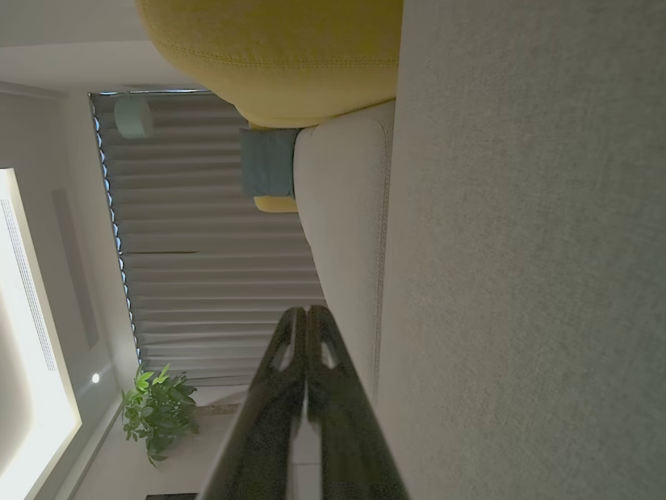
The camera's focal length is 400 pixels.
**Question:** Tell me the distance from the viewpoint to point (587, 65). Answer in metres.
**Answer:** 0.152

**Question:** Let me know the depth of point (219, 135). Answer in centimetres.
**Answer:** 366.8

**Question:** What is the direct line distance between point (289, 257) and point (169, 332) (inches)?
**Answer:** 60.0

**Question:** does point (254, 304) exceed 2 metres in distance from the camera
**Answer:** Yes

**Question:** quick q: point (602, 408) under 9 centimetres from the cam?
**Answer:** No

